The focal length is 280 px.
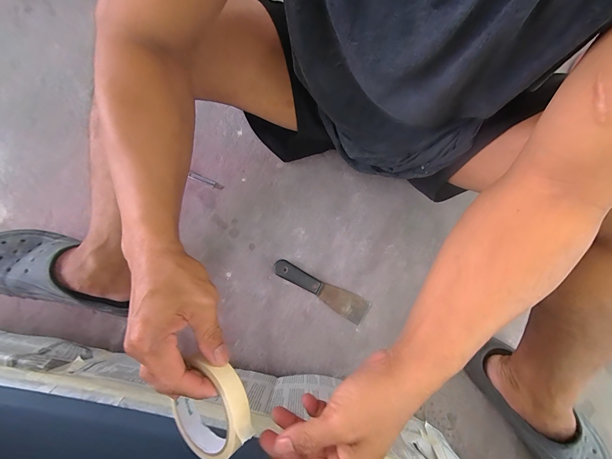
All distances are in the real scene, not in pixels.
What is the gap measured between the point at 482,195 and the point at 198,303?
29.4 centimetres

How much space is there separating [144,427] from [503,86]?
50.2 cm

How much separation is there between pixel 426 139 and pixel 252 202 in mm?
347

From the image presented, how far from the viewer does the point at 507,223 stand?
243mm

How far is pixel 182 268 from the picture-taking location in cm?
25.1

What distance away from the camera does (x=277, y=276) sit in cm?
55.2

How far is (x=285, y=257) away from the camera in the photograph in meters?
0.560

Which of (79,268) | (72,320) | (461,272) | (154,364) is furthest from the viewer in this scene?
(72,320)

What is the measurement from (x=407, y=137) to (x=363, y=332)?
0.359m

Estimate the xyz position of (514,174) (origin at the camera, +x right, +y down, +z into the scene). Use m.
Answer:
(0.194, -0.051, 0.259)

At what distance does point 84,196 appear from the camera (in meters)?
0.579

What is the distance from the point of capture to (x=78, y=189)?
576 mm

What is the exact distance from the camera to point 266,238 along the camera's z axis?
56.6 cm

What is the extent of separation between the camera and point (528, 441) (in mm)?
476

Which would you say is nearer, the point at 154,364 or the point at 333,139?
the point at 154,364

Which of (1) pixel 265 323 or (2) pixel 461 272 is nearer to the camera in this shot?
(2) pixel 461 272

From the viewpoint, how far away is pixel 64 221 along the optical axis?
0.559 meters

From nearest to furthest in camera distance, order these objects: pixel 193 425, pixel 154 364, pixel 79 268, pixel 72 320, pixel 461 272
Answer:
pixel 154 364 < pixel 461 272 < pixel 193 425 < pixel 79 268 < pixel 72 320

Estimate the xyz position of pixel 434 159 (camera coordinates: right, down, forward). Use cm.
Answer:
(19.2, -10.4, 41.6)

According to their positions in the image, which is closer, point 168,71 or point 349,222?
point 168,71

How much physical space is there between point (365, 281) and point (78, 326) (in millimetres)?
554

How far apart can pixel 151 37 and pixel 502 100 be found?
33.1 cm

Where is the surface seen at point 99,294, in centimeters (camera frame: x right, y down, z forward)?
(-34.7, 11.0, 46.8)
